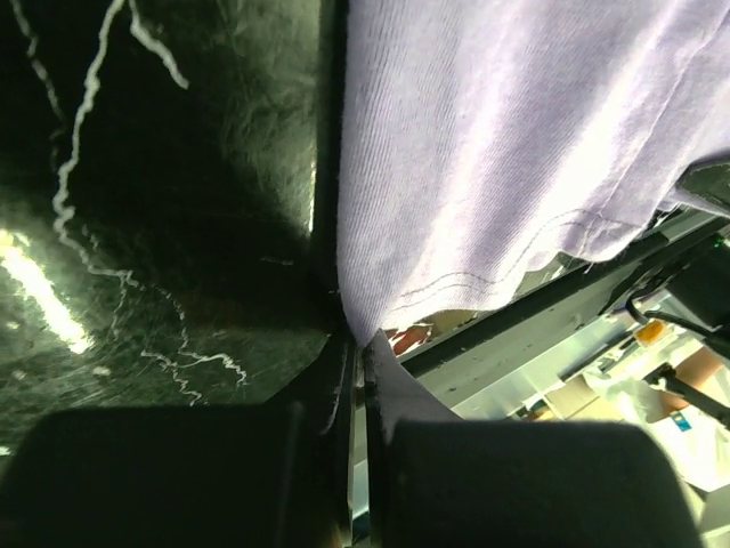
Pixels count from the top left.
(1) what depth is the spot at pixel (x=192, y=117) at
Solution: About 6.6 centimetres
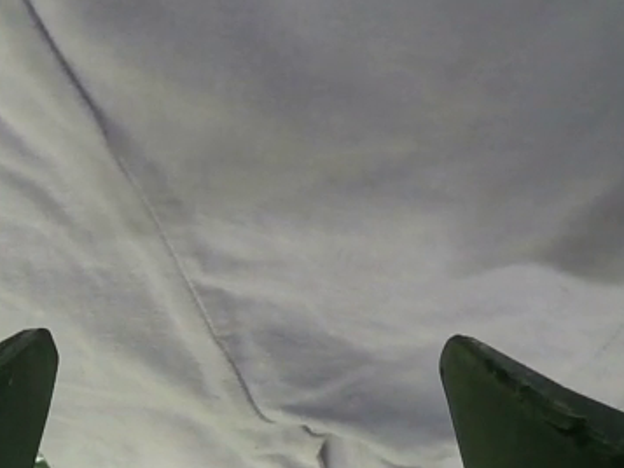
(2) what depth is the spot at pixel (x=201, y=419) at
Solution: About 21.7 centimetres
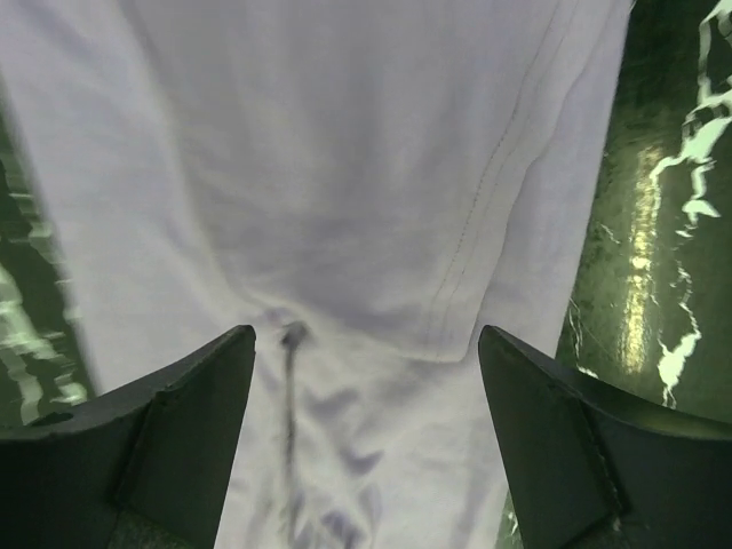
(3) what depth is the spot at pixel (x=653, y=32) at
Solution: About 15.4 centimetres
